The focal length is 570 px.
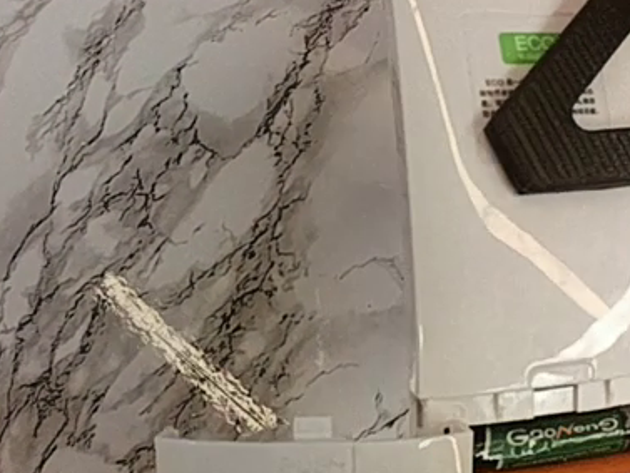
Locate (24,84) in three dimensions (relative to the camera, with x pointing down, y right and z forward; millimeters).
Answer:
(-72, -138, 237)

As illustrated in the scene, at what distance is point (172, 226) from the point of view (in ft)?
0.707

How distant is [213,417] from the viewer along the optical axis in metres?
0.190

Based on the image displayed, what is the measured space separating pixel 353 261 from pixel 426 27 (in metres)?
0.124

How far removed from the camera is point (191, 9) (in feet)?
0.844

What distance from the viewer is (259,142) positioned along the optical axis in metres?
0.231

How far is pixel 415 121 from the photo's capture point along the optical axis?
0.328ft

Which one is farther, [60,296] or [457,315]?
[60,296]

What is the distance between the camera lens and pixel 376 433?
0.191 meters

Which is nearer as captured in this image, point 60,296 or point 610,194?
point 610,194

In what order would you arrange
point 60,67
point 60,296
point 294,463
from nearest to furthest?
point 294,463 → point 60,296 → point 60,67

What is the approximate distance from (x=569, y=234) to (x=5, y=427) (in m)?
0.197

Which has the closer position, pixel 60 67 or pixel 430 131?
pixel 430 131

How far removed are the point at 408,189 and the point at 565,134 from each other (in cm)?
3.0

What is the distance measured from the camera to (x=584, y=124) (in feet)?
0.321

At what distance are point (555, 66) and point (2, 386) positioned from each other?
20.7 cm

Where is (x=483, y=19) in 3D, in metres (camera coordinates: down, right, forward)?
(-0.042, 0.033, 0.100)

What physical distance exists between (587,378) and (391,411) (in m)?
0.108

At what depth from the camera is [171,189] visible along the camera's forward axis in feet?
0.725

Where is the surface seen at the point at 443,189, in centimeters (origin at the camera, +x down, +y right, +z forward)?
(-0.8, 2.3, 9.9)

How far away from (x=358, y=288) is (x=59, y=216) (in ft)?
0.405

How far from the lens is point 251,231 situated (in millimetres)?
216

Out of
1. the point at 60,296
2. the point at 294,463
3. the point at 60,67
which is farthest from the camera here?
the point at 60,67
